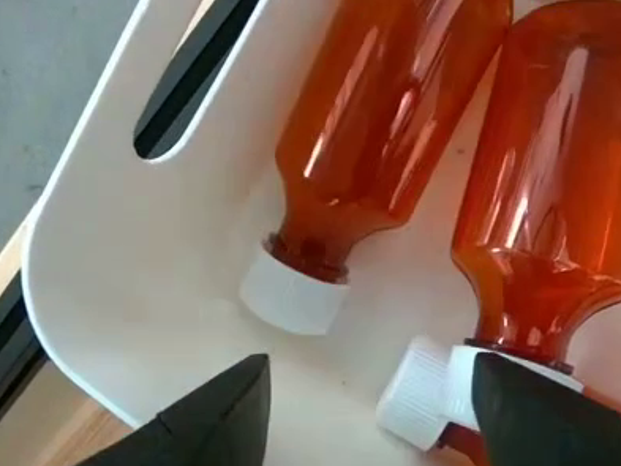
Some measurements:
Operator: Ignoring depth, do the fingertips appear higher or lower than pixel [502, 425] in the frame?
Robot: Higher.
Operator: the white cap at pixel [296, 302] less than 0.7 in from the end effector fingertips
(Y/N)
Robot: N.
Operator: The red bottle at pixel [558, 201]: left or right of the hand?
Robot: Right.
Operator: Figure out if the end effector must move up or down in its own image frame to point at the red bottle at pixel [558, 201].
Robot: Up.
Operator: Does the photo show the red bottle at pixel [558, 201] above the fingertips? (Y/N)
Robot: Y.
